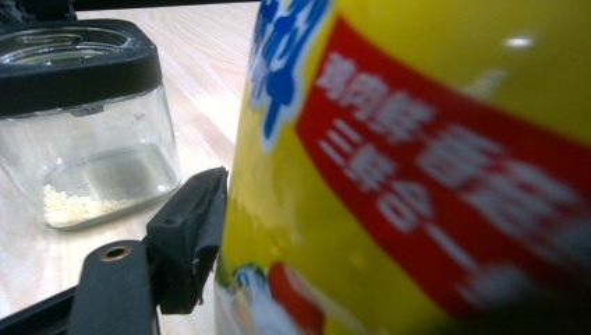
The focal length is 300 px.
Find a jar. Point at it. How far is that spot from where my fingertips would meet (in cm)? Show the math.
Where the fingertips would meet: pixel (318, 185), depth ≈ 11.2 cm
Jar: pixel (89, 150), depth ≈ 13.6 cm
Ahead = object depth − fingertip depth = 13.6 − 11.2 = 2.4 cm
Right of the fingertips ≈ -10.2 cm
Down from the fingertips ≈ -1.4 cm
Total distance = √(ahead² + right² + down²) = √(2.4² + (-10.2)² + (-1.4)²) = 10.6 cm
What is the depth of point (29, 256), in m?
0.144
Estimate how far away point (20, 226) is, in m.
0.157
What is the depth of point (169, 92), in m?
0.284
